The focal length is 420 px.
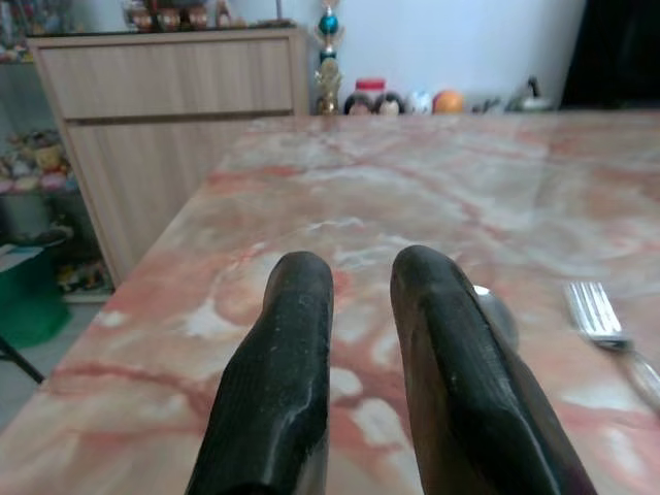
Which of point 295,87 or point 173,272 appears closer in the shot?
point 173,272

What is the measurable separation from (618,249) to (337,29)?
127.3cm

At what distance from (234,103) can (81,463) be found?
2.927 ft

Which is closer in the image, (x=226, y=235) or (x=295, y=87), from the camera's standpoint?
(x=226, y=235)

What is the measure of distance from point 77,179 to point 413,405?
3.961 feet

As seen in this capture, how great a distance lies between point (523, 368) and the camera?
2.56 inches

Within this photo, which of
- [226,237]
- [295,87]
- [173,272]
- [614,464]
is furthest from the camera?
[295,87]

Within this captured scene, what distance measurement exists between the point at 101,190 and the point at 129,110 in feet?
0.78

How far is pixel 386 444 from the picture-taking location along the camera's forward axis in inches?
7.95

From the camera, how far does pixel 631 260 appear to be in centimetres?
34.1

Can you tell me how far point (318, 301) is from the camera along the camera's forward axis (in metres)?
0.08

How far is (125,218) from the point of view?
1.13m

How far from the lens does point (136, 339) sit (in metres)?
0.27

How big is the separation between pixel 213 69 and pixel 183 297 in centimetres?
76.9

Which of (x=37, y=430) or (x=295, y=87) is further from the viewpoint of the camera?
(x=295, y=87)

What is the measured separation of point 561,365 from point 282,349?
0.23 metres

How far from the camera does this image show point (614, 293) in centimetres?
30.3

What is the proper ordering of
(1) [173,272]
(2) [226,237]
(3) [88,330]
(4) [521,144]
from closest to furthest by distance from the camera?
1. (3) [88,330]
2. (1) [173,272]
3. (2) [226,237]
4. (4) [521,144]

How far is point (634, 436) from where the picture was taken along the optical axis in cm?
20.1

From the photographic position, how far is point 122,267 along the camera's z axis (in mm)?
1210

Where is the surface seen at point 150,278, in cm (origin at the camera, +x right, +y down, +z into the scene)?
(-14.8, 2.4, 33.9)

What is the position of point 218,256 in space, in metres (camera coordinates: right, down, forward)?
(-0.101, 0.006, 0.369)

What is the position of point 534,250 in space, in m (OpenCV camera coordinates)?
(0.173, 0.001, 0.361)
